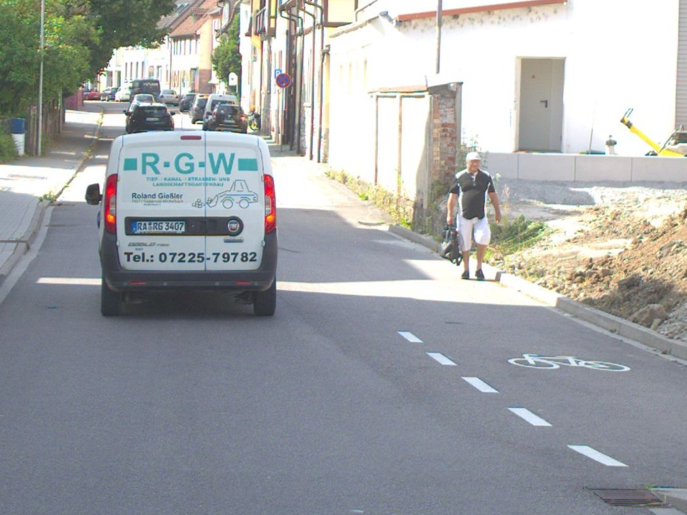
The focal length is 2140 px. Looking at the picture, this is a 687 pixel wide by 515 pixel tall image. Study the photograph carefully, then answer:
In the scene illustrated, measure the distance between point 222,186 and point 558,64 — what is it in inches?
1110

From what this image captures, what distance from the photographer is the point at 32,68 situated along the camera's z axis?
6695cm

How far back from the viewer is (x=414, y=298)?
80.6ft

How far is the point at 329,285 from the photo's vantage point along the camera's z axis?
25.9 m

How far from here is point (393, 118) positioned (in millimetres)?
46296

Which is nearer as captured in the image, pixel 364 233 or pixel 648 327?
pixel 648 327

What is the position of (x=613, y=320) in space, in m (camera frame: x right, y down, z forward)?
(2.83, 0.65, 22.58)

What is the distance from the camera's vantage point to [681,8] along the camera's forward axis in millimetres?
45108

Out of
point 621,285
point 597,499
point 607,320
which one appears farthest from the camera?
point 621,285

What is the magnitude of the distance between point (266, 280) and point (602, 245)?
11234mm

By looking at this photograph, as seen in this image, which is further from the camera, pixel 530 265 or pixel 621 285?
pixel 530 265

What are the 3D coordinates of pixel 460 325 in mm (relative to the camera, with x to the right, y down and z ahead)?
(1164, 675, 21332)

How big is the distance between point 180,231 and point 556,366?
4502 mm

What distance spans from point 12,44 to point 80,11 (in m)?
3.18

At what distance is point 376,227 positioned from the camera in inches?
1527

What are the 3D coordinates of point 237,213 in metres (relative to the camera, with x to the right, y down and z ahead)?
(-1.02, -0.42, 20.44)

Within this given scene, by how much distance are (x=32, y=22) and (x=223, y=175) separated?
48.9 metres

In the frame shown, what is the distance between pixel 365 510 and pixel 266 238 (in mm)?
11005

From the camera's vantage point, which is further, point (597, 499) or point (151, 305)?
point (151, 305)

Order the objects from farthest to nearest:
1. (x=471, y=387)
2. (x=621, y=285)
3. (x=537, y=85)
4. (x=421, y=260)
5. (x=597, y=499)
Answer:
(x=537, y=85), (x=421, y=260), (x=621, y=285), (x=471, y=387), (x=597, y=499)

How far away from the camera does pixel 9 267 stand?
27.5m

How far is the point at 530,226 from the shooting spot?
32.9 m

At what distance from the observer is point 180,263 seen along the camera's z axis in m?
20.4
